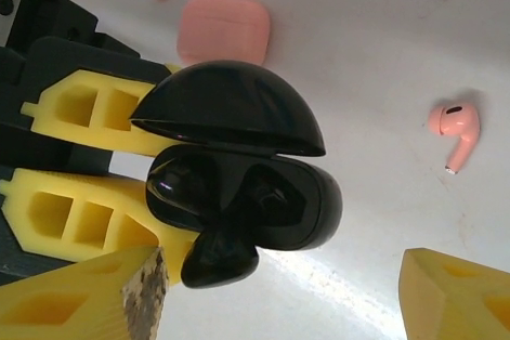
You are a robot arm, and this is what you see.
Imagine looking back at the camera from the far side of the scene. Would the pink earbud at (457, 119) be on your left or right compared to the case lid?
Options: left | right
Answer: left
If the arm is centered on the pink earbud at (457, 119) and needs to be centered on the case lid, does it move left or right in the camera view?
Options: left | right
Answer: left
